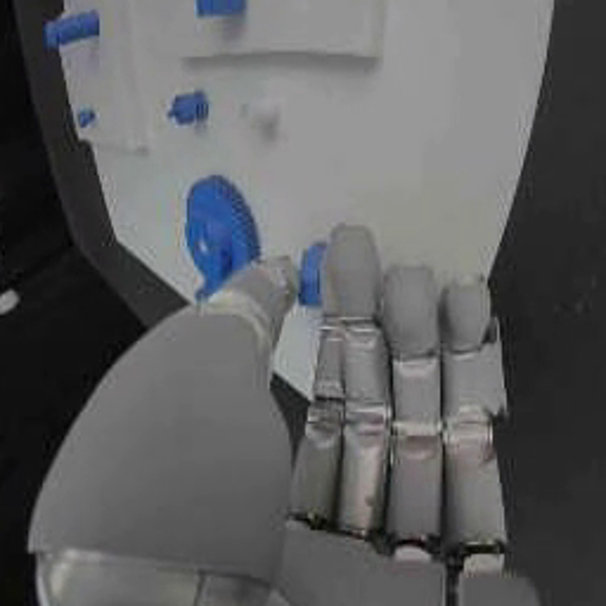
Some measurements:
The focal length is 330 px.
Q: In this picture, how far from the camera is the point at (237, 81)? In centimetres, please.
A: 14.3 cm.
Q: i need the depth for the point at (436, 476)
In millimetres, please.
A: Roughly 89 mm from the viewpoint.
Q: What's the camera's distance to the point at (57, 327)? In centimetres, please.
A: Looks like 75.2 cm.
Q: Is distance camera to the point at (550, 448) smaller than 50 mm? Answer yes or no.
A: No
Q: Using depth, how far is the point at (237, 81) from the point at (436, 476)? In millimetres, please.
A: My estimate is 156 mm.
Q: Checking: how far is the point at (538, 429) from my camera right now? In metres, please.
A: Looks like 0.117 m.
